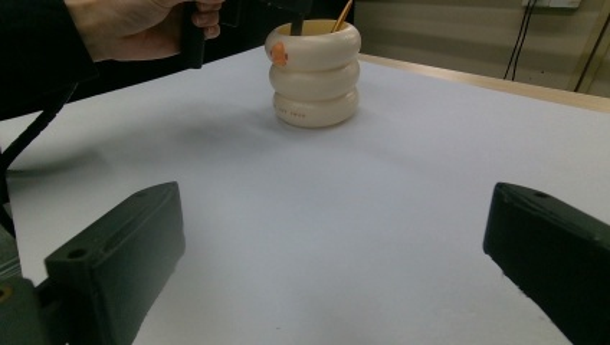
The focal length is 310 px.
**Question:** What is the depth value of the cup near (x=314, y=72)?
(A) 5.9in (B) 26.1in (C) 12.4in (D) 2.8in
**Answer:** C

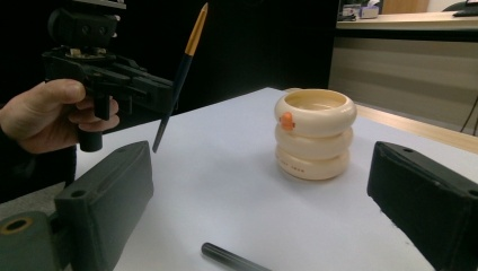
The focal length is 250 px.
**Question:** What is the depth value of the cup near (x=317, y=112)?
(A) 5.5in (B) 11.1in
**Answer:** B

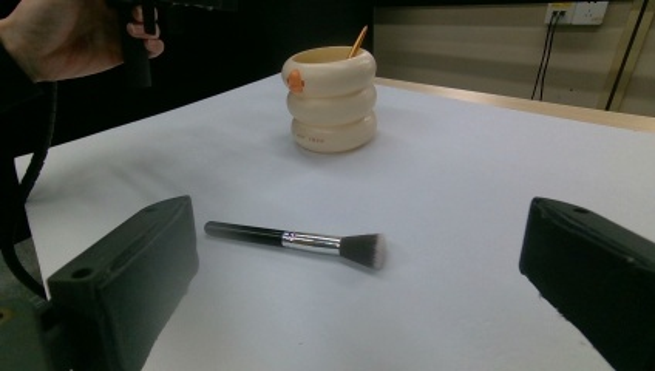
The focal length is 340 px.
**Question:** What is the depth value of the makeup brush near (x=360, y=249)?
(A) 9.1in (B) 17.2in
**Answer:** A

